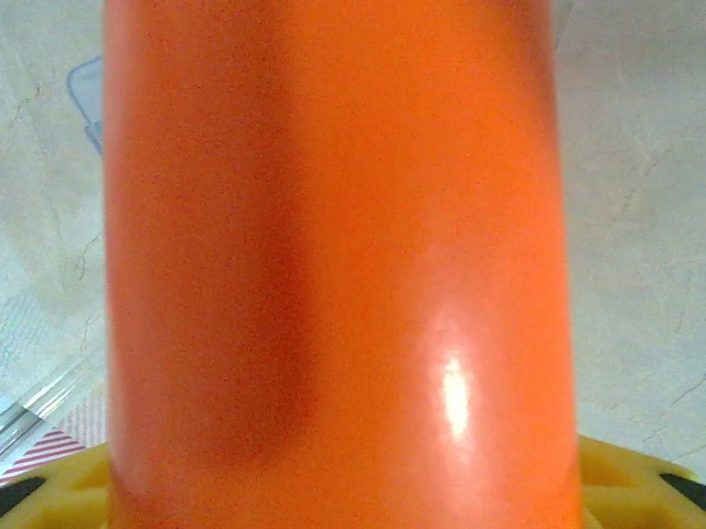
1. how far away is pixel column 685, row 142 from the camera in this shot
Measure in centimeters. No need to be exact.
8 centimeters from the camera.
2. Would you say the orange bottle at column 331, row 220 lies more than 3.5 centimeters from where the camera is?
Yes
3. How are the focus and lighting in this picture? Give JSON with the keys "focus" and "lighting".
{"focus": "soft, with some grain", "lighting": "bright, with a glare spot at the lower right of the nearest object"}
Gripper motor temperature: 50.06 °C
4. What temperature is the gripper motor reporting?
50.06 °C
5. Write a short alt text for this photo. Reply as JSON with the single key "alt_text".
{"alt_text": "Close-up of a smooth, glossy orange object between yellow gripper fingers, above a pale surface"}
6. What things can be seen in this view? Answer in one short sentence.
A large orange rounded object, parts of a yellow gripper, a pale veined surface, a clear shiny item and some red and white stripes.
